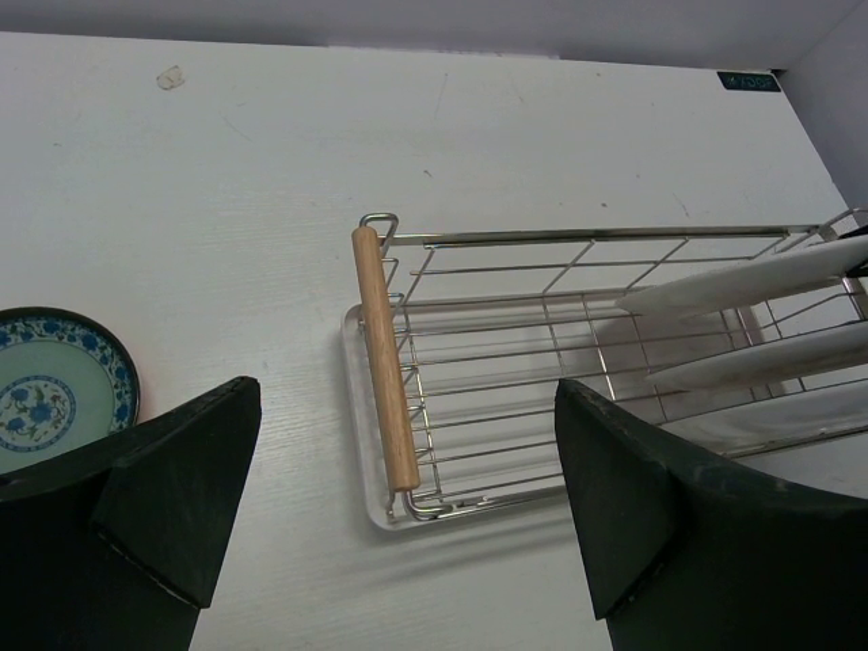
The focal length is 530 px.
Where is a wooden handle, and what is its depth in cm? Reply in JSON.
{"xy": [402, 468], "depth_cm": 25.4}
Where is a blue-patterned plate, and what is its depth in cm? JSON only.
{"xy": [68, 376], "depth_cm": 37.8}
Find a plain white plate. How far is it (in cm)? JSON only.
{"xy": [818, 412], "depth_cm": 31.8}
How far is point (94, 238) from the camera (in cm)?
43.7
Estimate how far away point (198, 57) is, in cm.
53.0
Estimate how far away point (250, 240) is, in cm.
47.2
